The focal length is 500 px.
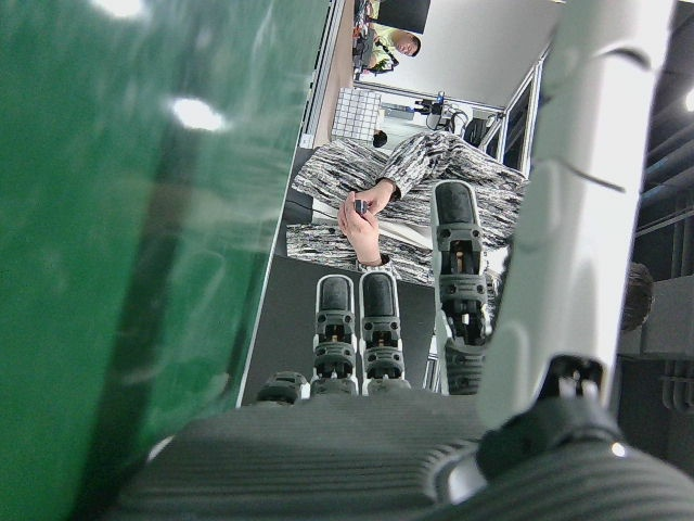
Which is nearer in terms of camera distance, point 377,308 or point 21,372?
point 21,372

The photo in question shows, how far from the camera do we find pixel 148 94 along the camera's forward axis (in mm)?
88

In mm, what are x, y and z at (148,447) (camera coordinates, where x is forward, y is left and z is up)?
(121, 48, -44)

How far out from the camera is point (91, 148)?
7.8 centimetres

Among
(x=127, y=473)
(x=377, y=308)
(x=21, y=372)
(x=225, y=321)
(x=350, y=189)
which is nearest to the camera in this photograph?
(x=21, y=372)

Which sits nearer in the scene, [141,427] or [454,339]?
[141,427]

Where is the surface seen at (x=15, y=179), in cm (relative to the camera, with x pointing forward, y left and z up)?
(7.3, 4.9, 1.2)

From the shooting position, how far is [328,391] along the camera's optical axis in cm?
20.1

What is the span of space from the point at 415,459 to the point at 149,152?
7.3cm

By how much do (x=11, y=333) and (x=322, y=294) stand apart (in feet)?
0.526

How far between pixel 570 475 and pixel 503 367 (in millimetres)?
19

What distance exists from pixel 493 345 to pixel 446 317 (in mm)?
94

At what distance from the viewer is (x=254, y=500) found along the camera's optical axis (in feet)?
0.278

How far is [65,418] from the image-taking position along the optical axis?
0.083 m

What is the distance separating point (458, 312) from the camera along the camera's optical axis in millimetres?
177

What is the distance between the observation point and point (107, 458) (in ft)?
0.325

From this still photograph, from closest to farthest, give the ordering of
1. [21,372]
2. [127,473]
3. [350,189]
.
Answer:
[21,372], [127,473], [350,189]

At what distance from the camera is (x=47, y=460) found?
0.081m

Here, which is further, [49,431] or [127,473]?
[127,473]

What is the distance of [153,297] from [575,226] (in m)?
0.083

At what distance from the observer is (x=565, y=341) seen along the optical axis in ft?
0.256

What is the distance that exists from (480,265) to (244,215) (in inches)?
3.82

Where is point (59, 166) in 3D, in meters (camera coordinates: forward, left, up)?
(0.076, 0.044, 0.015)
